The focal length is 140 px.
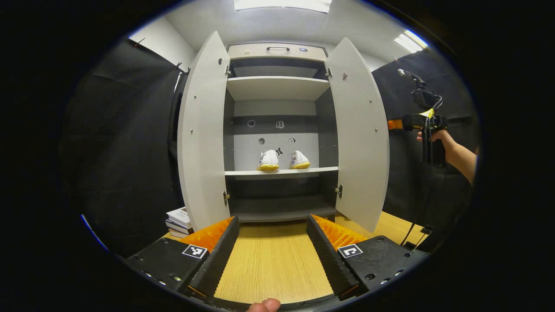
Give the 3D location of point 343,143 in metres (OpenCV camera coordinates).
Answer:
(0.241, -0.060, 0.455)

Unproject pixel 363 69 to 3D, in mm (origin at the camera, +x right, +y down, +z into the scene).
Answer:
(243, -282, 250)

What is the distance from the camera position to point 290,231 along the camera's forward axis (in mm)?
531

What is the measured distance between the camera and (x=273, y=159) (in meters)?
0.47

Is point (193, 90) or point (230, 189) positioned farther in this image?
point (230, 189)

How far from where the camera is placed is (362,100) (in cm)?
30.8

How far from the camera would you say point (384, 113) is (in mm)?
240

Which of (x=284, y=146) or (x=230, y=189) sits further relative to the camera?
(x=284, y=146)

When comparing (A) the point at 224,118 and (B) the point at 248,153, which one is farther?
(B) the point at 248,153

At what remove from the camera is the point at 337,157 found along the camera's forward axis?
0.52 m

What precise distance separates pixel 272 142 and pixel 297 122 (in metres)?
0.19

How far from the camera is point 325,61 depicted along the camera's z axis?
1.503 feet

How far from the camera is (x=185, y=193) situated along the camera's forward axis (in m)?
0.23

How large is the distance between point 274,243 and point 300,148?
0.56 metres

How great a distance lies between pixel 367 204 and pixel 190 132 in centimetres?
49.7

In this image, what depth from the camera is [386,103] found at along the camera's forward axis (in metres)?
0.71

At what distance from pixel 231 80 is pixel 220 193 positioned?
19.93 inches
